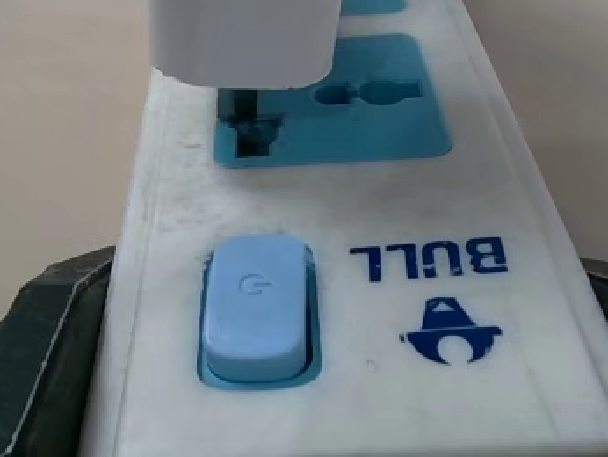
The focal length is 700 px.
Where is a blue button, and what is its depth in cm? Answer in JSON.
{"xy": [257, 315], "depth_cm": 6.7}
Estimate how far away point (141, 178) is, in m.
0.089
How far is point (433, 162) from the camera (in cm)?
8.7
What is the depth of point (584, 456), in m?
0.061
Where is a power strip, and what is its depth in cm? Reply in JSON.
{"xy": [424, 438], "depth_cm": 6.2}
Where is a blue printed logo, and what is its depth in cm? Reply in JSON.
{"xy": [443, 319], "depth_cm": 7.0}
